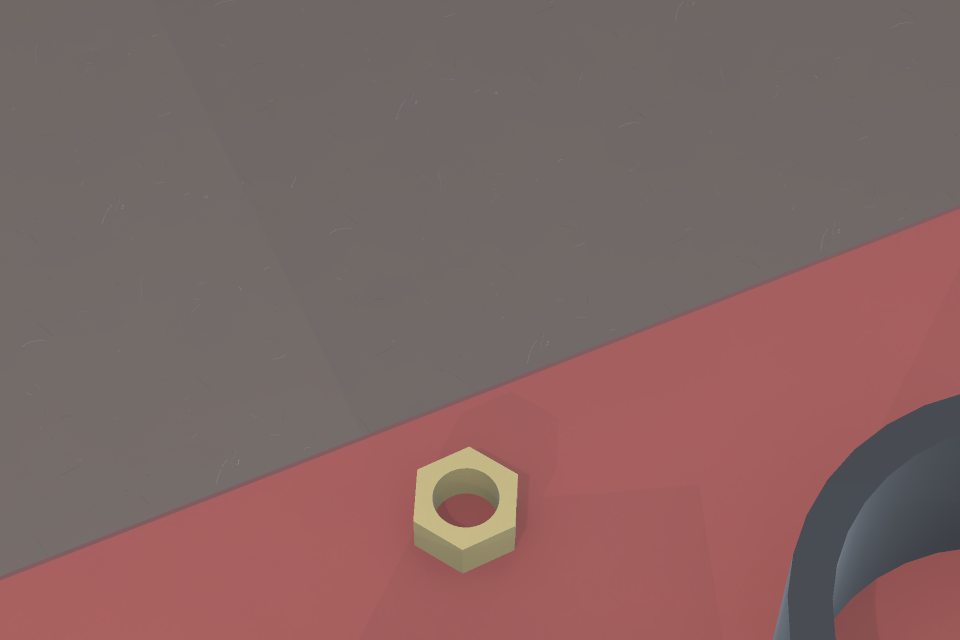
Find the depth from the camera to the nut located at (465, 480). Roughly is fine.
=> 47 cm
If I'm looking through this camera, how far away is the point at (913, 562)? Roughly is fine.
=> 47 cm
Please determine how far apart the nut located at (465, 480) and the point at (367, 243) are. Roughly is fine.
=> 110 cm
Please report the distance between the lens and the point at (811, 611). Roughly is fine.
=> 41 cm
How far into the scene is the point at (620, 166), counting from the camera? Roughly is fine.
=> 160 cm
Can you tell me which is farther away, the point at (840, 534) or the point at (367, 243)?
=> the point at (367, 243)
